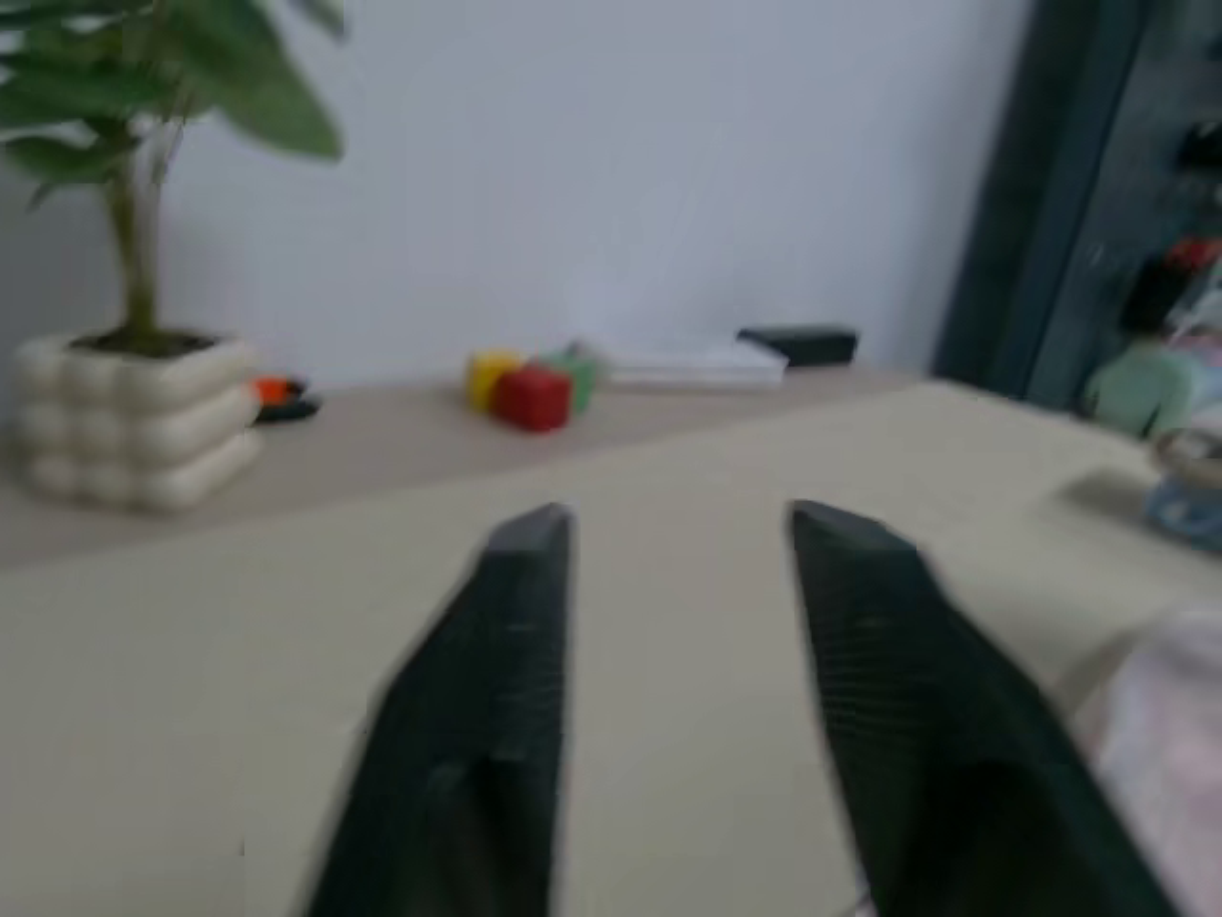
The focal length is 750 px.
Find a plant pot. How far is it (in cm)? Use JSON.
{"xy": [121, 430], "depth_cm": 38.0}
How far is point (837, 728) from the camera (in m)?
0.086
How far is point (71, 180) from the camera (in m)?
0.320
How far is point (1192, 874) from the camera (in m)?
0.229
